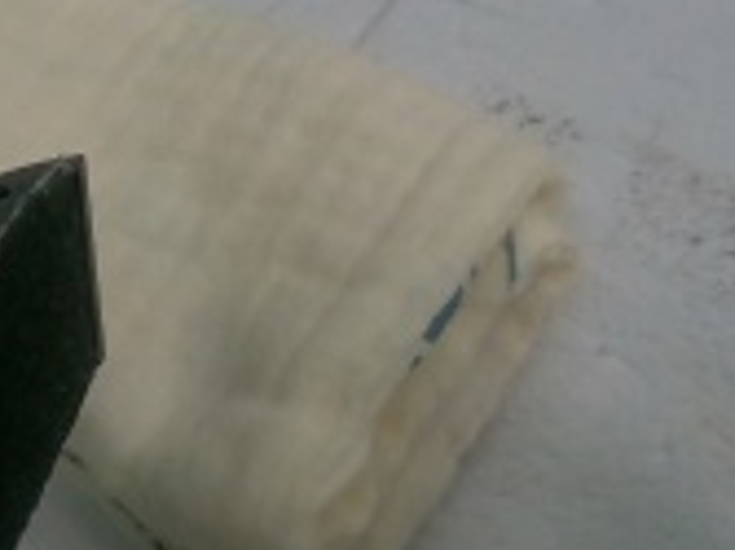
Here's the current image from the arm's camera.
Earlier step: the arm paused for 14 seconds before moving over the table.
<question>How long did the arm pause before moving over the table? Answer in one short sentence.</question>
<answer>The arm paused for 14 seconds.</answer>
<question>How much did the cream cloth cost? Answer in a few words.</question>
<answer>Can't tell from the photo.</answer>
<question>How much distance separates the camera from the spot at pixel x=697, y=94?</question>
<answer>Roughly 0.162 metres from the viewpoint.</answer>
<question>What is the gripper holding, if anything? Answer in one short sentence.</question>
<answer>The gripper doesn't appear to be holding anything, though only part of it is in view.</answer>
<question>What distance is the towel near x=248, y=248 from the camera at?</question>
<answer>Estimated at 0.128 metres.</answer>
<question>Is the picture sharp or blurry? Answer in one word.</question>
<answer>Blurry</answer>
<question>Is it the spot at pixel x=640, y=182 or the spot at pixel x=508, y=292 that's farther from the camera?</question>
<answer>The spot at pixel x=640, y=182, I'd say.</answer>
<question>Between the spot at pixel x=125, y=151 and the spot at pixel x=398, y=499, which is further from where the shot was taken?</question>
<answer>The spot at pixel x=125, y=151 is more distant.</answer>
